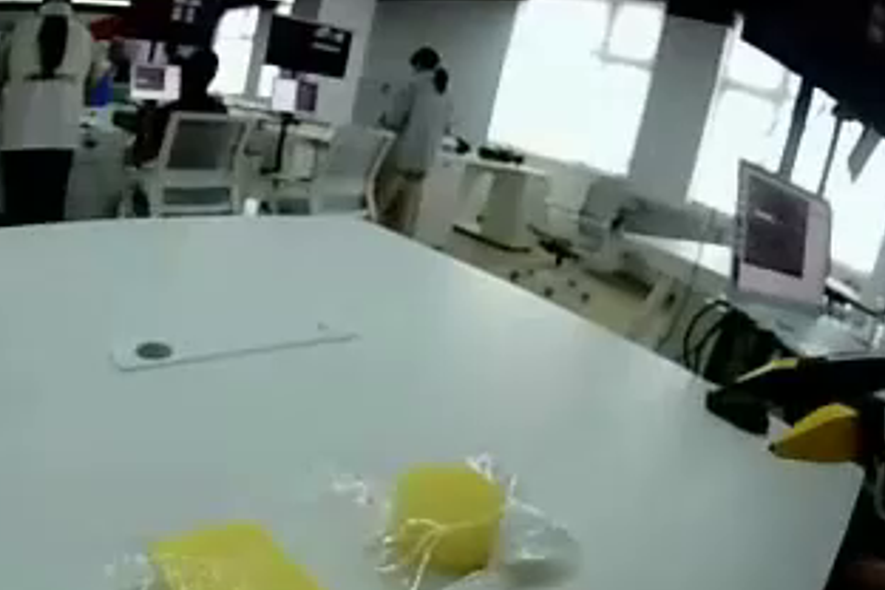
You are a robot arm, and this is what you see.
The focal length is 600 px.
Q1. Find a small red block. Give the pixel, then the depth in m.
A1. I don't see any small red block in this image.

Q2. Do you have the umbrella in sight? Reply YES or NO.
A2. NO.

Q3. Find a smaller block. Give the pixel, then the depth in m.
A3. (449, 517), 0.375 m

